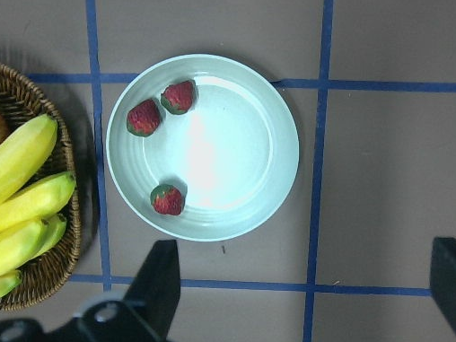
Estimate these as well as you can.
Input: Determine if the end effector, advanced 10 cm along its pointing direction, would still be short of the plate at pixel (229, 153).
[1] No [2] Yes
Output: 2
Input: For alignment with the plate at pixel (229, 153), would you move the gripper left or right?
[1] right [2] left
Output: 2
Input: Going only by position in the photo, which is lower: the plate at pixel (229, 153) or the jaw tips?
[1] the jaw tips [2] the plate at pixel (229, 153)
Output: 1
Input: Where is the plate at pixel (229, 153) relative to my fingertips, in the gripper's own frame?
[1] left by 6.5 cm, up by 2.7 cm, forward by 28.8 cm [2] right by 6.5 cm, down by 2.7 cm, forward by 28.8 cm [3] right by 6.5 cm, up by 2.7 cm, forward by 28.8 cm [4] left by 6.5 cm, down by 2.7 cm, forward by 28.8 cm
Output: 4
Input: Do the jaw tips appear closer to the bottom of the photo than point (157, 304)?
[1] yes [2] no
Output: 2
